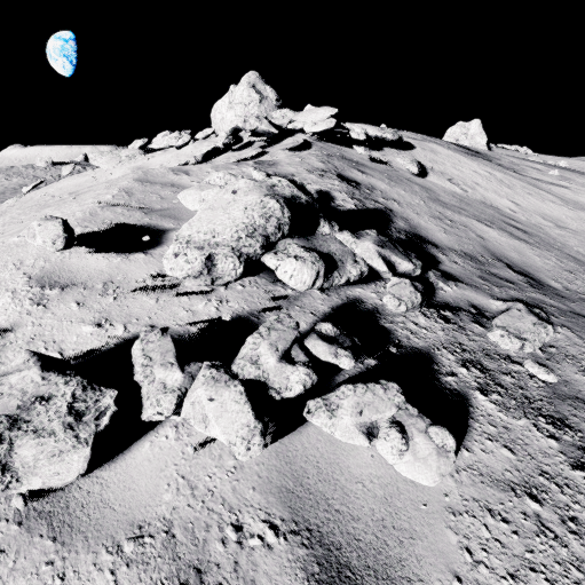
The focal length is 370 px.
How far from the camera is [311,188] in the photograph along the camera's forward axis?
7255 millimetres

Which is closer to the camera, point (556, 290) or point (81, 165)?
point (556, 290)

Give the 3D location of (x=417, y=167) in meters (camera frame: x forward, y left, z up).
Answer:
(10.70, -3.68, 3.68)

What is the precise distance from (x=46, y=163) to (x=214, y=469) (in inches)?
3626

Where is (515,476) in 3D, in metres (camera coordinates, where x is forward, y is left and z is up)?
(2.50, -1.55, -1.28)

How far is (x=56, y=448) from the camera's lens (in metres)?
2.05

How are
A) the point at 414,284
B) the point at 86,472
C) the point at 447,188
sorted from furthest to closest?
the point at 447,188
the point at 414,284
the point at 86,472

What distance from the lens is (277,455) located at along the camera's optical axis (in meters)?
2.40

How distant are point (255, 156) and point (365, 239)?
26.3ft

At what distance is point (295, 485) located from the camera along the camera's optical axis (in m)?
2.24

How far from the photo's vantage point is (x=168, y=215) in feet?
18.3

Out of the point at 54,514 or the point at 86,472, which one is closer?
the point at 54,514

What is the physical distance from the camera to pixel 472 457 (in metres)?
2.59

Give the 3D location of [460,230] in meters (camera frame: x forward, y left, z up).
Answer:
(7.00, -3.26, 1.20)

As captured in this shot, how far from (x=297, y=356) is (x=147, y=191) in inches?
206

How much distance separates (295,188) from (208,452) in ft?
9.34

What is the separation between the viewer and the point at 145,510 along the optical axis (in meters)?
2.07

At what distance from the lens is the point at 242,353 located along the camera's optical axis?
2.65m

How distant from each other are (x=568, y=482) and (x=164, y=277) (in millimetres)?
3924

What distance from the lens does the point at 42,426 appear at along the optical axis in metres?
2.06

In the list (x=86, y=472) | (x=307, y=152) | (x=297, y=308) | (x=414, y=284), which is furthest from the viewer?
(x=307, y=152)

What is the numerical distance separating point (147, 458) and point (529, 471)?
261cm
